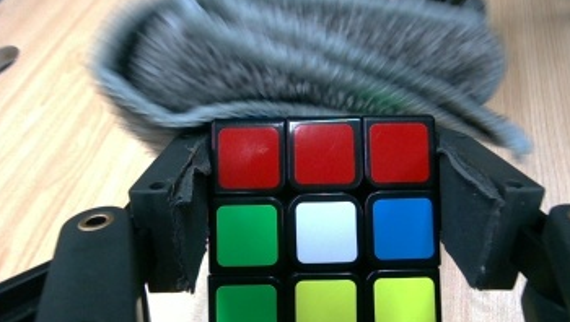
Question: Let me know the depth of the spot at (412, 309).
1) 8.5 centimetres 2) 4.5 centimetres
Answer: 1)

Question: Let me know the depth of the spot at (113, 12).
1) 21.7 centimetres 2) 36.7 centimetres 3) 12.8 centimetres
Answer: 2)

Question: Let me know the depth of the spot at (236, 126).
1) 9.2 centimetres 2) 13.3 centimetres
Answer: 1)

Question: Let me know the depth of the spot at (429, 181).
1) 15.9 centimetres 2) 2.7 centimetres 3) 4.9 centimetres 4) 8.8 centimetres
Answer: 4)

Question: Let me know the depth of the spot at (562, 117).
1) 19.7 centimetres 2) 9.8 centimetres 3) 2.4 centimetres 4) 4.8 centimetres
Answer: 1)

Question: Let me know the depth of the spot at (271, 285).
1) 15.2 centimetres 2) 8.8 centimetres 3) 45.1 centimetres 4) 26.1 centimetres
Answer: 2)

